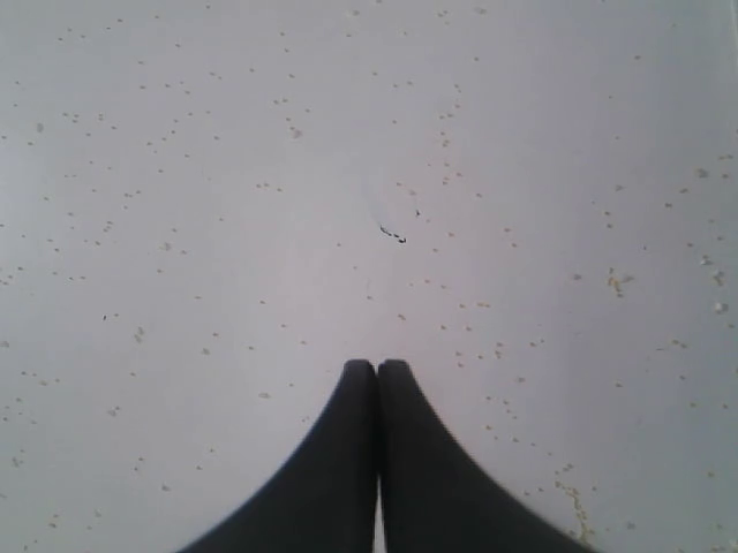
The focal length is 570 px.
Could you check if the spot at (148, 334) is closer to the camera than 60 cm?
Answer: Yes
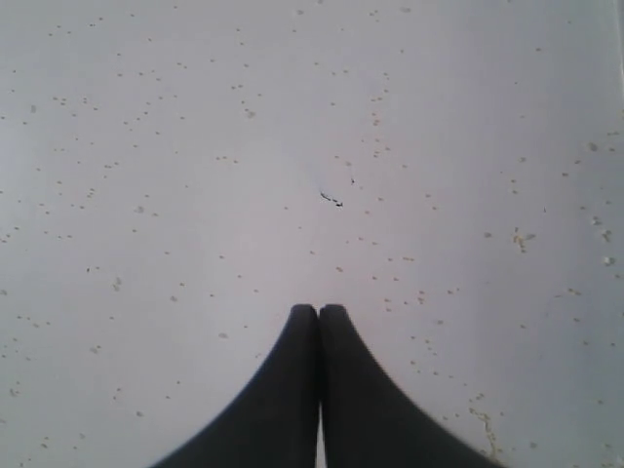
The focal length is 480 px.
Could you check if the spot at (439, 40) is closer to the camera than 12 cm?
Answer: No
